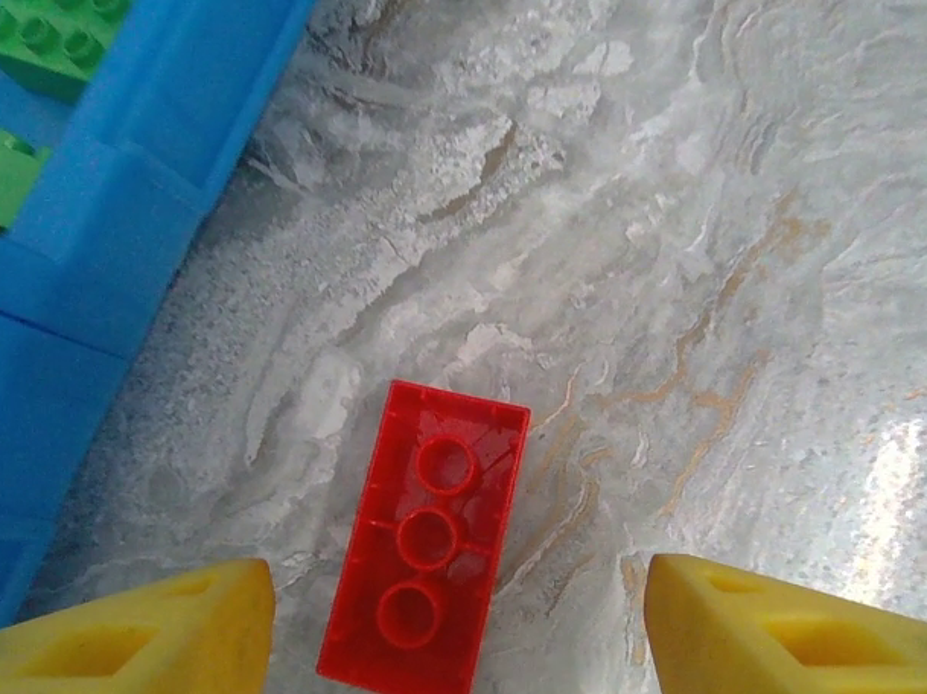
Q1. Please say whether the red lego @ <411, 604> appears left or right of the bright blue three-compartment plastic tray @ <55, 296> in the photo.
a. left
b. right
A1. b. right

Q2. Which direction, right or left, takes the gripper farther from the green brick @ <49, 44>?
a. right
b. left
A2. a. right

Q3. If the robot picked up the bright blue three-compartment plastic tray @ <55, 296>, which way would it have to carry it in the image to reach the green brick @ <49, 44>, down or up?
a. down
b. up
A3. b. up

